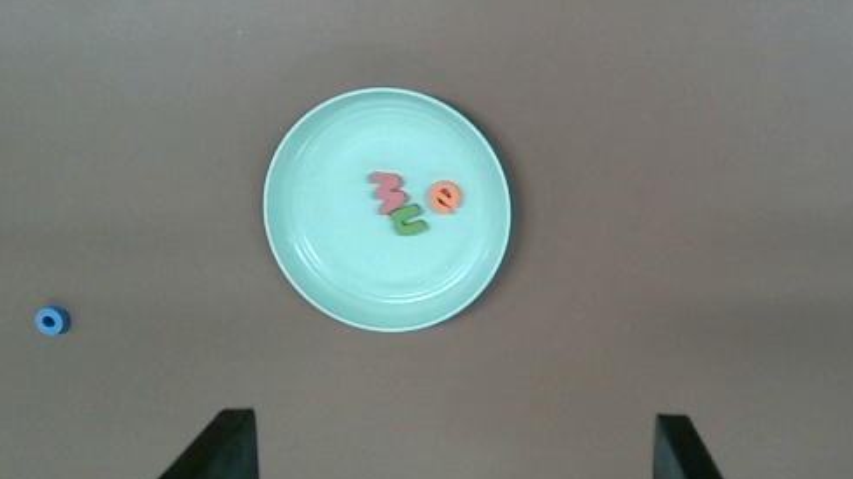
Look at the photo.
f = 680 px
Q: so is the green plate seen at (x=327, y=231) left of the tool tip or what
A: Yes.
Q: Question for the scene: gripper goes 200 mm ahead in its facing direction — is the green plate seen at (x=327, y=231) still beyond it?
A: Yes.
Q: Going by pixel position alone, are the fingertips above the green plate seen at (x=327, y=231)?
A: No.
